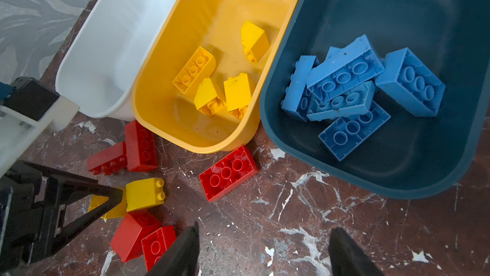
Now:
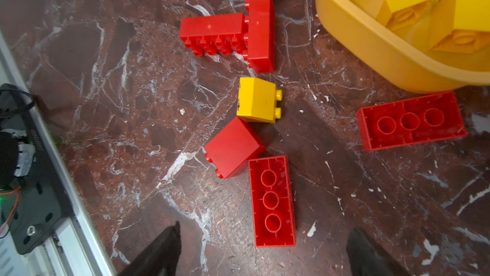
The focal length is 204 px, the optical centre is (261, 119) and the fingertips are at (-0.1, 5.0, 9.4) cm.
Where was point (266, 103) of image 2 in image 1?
[147, 194]
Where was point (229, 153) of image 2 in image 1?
[124, 241]
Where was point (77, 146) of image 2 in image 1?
out of view
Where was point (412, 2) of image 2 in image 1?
[206, 101]
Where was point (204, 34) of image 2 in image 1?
[102, 163]
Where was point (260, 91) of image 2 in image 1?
[140, 188]
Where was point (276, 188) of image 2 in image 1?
[161, 252]
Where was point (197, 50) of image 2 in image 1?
[105, 172]
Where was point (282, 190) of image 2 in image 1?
[164, 252]
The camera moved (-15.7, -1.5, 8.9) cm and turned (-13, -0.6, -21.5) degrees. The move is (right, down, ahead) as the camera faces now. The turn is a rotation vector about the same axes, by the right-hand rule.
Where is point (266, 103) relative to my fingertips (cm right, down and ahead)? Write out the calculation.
In image 1: (147, 194)
Lens distortion: small
Without the rotation = (147, 194) rotated by (13, 0.6, 21.5) degrees = (143, 102)
Parallax in x = 143 - 266 = -123 px
Pixels from centre = 143 - 261 = -118 px
Depth = (focal length * move right - pixels from centre * move ahead) / parallax = (204 * (-15.7) - (-118) * 8.9) / (-123) = (-3202.8 - (-1050.2)) / (-123) = -2152.6 / (-123) = 17.5 cm
Right of the camera = (x - centre x) * depth / focal length = (266 - 261) * 17.5 / 204 = 0.4 cm
Down from the camera = (y - centre y) * depth / focal length = (103 - 119) * 17.5 / 204 = -1.4 cm
Offset = (right, down, depth) - fingertips = (0.4, -1.4, 17.5) - (-0.1, 5.0, 9.4) = (0.5, -6.4, 8.1) cm
Between the fingers? no
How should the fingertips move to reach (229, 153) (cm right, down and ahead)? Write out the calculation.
In image 1: (124, 241)
Lens distortion: small
Without the rotation = (124, 241) rotated by (13, 0.6, 21.5) degrees = (113, 134)
Parallax in x = 113 - 229 = -116 px
Pixels from centre = 113 - 261 = -148 px
Depth = (focal length * move right - pixels from centre * move ahead) / parallax = (204 * (-15.7) - (-148) * 8.9) / (-116) = (-3202.8 - (-1317.2)) / (-116) = -1885.6 / (-116) = 16.3 cm
Right of the camera ≈ -2.5 cm
Down from the camera ≈ 2.5 cm
Offset = (right, down, depth) - fingertips = (-2.5, 2.5, 16.3) - (-0.1, 5.0, 9.4) = (-2.4, -2.5, 6.9) cm
Between the fingers? no
